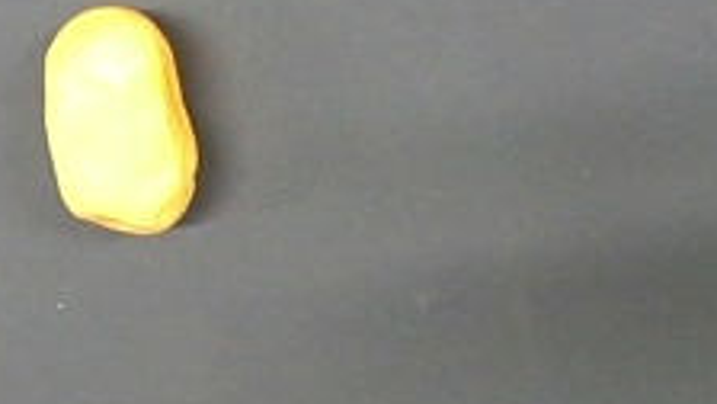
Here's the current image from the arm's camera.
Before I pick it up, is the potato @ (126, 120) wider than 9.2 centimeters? no
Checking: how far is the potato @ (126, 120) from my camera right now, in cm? 48.2
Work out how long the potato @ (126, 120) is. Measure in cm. 8.9
